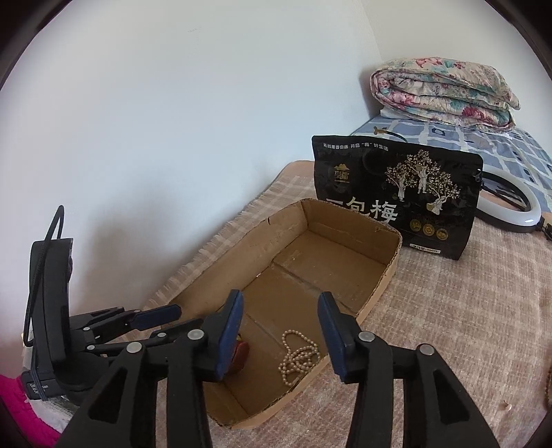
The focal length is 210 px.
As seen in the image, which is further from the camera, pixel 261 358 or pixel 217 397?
pixel 261 358

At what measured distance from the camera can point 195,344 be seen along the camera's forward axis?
70 mm

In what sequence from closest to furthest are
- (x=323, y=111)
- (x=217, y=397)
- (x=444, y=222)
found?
1. (x=217, y=397)
2. (x=444, y=222)
3. (x=323, y=111)

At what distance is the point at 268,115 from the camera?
0.458 m

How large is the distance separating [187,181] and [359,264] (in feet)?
1.090

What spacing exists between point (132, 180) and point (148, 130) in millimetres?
92

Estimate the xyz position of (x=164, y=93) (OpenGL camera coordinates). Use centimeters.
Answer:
(-20.2, 26.3, -27.3)

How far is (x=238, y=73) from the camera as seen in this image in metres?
0.360

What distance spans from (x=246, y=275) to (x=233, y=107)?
35.2 centimetres

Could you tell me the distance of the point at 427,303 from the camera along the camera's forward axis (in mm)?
195

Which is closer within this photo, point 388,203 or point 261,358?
point 261,358

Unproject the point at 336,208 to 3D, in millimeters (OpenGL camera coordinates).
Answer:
(79, 42, -273)

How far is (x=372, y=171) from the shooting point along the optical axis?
0.247 meters

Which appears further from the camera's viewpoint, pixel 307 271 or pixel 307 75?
pixel 307 75

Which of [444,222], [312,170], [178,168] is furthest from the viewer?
[312,170]

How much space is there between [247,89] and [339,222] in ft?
1.218

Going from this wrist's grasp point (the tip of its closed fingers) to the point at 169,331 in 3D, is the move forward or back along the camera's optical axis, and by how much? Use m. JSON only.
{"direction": "forward", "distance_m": 0.020}

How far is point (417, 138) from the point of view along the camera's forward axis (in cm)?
55.7

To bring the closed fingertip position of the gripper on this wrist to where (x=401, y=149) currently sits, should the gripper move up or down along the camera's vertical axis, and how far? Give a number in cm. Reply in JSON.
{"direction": "up", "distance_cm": 14.1}

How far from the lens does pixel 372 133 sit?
27.57 inches

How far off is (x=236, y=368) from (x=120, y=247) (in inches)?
11.21

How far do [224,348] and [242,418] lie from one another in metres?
0.158

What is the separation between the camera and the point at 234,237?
1.324 ft

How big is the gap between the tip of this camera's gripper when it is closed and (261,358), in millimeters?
129

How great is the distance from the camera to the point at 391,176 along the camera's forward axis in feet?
0.762

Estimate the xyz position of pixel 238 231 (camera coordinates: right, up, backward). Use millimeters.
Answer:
(-75, 16, -413)

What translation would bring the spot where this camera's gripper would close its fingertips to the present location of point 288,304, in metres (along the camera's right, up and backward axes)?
(0.013, -0.045, -0.127)
